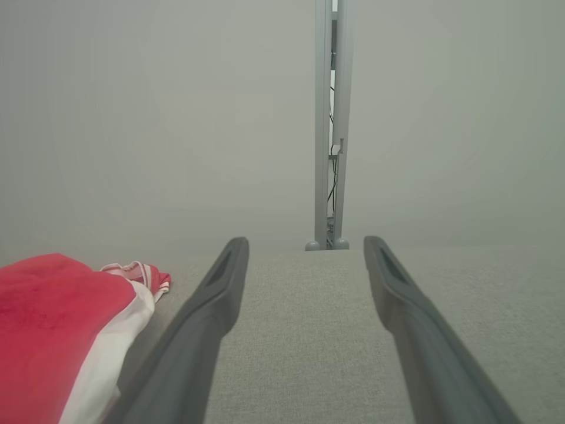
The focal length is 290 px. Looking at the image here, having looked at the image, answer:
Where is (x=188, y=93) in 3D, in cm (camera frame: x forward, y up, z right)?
(61.2, 23.8, -18.9)

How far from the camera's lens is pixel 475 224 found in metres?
0.705

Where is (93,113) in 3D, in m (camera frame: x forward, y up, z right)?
(0.629, 0.202, -0.386)

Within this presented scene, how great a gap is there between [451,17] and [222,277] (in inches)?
27.87

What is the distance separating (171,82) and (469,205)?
74.0cm

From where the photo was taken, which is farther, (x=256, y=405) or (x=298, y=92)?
(x=298, y=92)

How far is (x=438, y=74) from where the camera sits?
23.01 inches

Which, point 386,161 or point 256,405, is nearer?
point 256,405

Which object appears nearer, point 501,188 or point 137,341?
point 137,341

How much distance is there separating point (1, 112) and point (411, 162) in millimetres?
889

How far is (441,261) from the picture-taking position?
39.1cm

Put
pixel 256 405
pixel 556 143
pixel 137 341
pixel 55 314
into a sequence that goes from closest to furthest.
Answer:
pixel 256 405, pixel 55 314, pixel 137 341, pixel 556 143

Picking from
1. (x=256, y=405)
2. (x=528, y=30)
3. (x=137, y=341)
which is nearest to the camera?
(x=256, y=405)

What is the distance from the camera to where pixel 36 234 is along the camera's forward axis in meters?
0.737

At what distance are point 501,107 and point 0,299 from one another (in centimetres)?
86.0

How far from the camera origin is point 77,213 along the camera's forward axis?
2.345 ft

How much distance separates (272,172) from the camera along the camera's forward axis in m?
0.669

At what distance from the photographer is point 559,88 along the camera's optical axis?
573mm

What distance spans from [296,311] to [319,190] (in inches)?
16.48

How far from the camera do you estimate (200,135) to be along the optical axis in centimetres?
64.1

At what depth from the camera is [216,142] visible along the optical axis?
0.646 m

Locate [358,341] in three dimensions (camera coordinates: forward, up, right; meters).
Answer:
(0.255, -0.120, 0.070)

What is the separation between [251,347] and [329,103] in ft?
1.689
